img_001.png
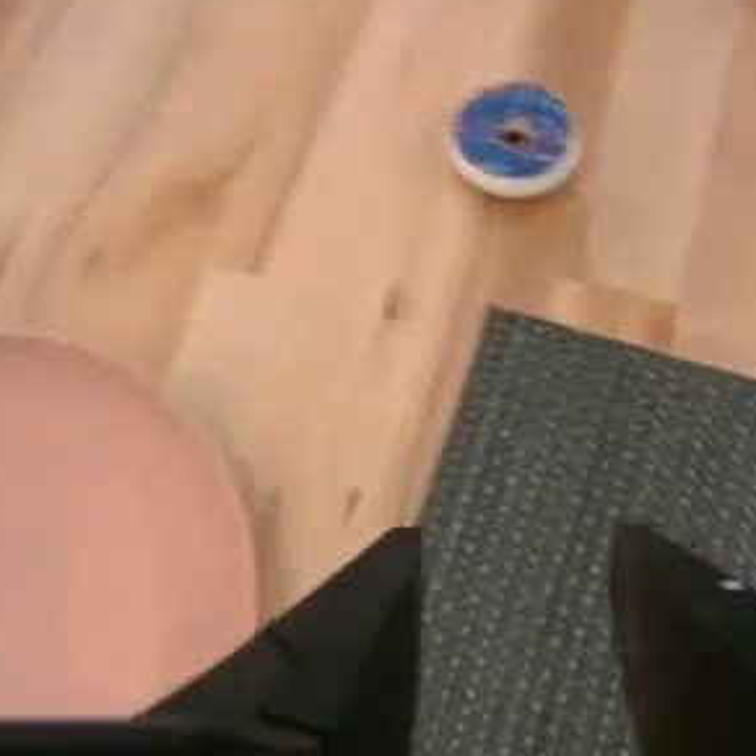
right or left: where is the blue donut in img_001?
right
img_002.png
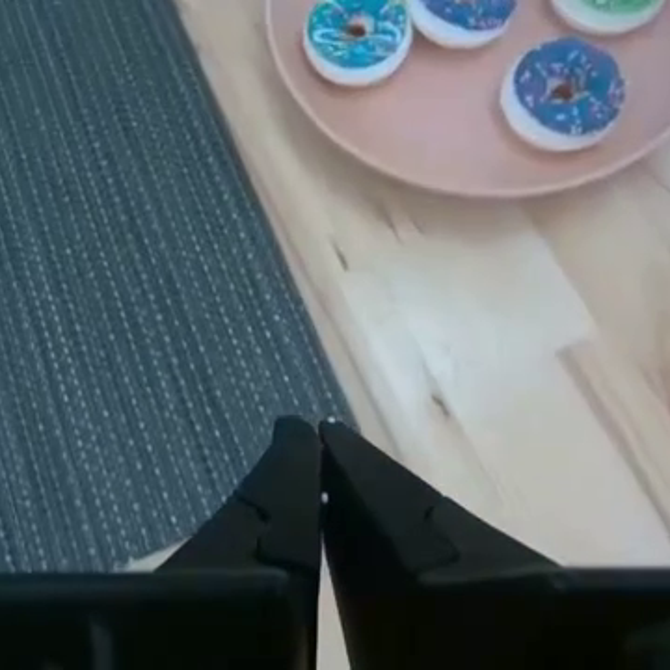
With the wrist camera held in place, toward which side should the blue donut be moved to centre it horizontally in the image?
left
